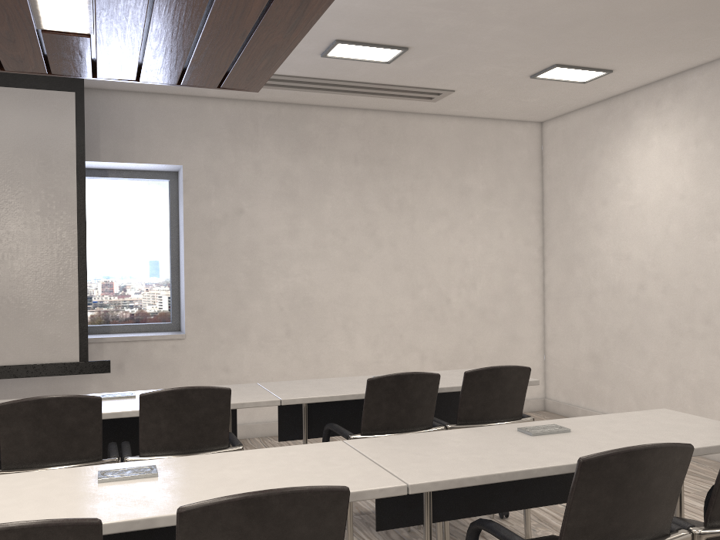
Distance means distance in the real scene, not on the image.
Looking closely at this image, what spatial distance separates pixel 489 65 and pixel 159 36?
110 inches

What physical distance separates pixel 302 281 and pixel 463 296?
164 cm

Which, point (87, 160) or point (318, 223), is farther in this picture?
point (318, 223)

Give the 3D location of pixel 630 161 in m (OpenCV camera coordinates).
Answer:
(2.30, -0.92, 5.85)

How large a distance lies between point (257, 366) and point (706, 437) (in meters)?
4.08

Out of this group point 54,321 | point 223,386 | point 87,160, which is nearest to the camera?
point 223,386

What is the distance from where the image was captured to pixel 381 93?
5.83 m

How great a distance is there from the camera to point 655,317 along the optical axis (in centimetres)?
560

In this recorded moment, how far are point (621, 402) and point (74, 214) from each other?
4.71 m

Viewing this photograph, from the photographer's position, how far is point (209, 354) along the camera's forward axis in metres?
5.80

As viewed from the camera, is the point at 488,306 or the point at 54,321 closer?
the point at 54,321

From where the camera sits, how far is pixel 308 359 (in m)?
6.11

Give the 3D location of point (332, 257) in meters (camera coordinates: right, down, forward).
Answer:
(-0.25, -0.12, 6.20)

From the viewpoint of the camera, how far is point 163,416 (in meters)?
2.81

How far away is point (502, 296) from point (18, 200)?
440 cm

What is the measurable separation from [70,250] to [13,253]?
367mm

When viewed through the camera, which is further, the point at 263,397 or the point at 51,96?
the point at 51,96

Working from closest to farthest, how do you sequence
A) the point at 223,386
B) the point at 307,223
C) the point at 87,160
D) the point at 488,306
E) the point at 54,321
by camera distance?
the point at 223,386
the point at 54,321
the point at 87,160
the point at 307,223
the point at 488,306

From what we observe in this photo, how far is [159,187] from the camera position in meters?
6.08

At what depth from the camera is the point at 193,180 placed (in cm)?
577

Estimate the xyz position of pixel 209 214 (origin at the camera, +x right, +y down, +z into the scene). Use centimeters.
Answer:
(-128, -48, 581)

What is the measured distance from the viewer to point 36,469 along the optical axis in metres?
2.67

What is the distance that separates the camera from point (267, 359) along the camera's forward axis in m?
5.97
